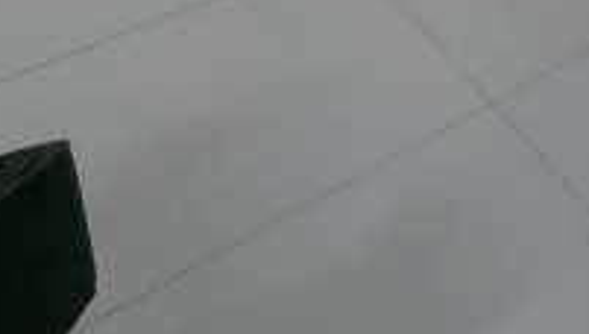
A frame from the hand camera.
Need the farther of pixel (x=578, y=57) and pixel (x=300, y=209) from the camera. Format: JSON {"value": "pixel (x=578, y=57)"}
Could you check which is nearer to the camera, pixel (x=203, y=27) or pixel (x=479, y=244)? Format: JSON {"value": "pixel (x=479, y=244)"}
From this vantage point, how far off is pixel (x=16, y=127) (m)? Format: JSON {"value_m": 0.216}
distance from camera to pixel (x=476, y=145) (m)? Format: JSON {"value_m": 0.217}
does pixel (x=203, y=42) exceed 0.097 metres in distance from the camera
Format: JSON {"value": true}
